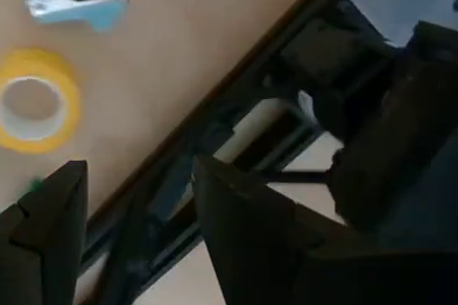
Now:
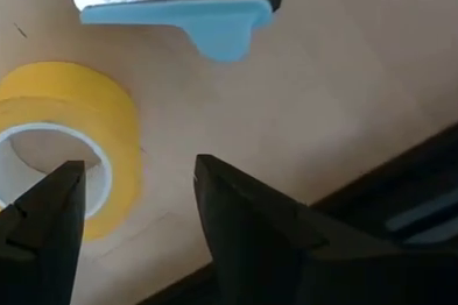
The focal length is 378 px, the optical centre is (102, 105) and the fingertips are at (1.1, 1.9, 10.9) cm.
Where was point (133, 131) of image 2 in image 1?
[72, 79]
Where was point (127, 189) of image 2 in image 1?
[74, 110]
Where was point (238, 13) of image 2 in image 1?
[109, 7]
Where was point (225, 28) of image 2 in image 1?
[104, 15]
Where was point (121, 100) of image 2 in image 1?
[64, 64]
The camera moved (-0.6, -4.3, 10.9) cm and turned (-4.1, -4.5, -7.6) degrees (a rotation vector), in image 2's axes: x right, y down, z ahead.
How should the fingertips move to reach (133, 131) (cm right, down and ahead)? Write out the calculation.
In image 1: (72, 79)
Lens distortion: small
Without the rotation = (72, 79) rotated by (4.1, 4.5, 7.6) degrees = (107, 50)
Parallax in y = 50 - 131 = -81 px
Pixels from centre = 50 - 105 = -55 px
Depth = (focal length · move down - pixels from centre · move ahead) / parallax = (378 · (-4.3) - (-55) · 10.9) / (-81) = (-1625.4 - (-599.5)) / (-81) = -1025.9 / (-81) = 12.7 cm
Right of the camera = (x - centre x) · depth / focal length = (133 - 102) · 12.7 / 378 = 1.0 cm
Down from the camera = (y - centre y) · depth / focal length = (131 - 105) · 12.7 / 378 = 0.9 cm
Offset = (right, down, depth) - fingertips = (1.0, 0.9, 12.7) - (1.1, 1.9, 10.9) = (-0.1, -1.0, 1.8) cm
Would closing now pinch that exact spot? no
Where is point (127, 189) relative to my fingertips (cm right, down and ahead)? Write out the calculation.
In image 1: (74, 110)
Lens distortion: small
Without the rotation = (74, 110) rotated by (4.1, 4.5, 7.6) degrees = (105, 81)
Parallax in y = 81 - 189 = -108 px
Pixels from centre = 81 - 105 = -24 px
Depth = (focal length · move down - pixels from centre · move ahead) / parallax = (378 · (-4.3) - (-24) · 10.9) / (-108) = (-1625.4 - (-261.6)) / (-108) = -1363.8 / (-108) = 12.6 cm
Right of the camera = (x - centre x) · depth / focal length = (127 - 102) · 12.6 / 378 = 0.8 cm
Down from the camera = (y - centre y) · depth / focal length = (189 - 105) · 12.6 / 378 = 2.8 cm
Offset = (right, down, depth) - fingertips = (0.8, 2.8, 12.6) - (1.1, 1.9, 10.9) = (-0.3, 0.9, 1.7) cm
Would closing now pinch that exact spot? maybe
